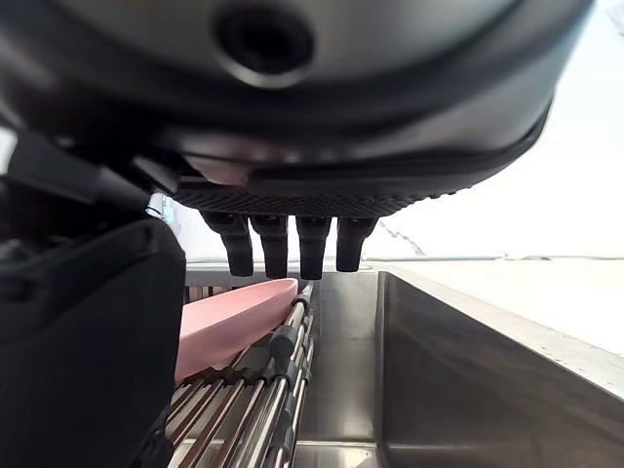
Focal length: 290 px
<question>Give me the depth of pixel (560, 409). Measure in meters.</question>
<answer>0.091 m</answer>
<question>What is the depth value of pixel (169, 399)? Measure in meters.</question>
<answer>0.077 m</answer>
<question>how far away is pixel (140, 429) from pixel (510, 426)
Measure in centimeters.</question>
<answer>13.1 cm</answer>
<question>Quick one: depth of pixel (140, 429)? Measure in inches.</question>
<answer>2.8 in</answer>
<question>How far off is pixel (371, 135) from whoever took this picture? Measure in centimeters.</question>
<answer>5.9 cm</answer>
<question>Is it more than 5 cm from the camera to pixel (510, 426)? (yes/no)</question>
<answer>yes</answer>
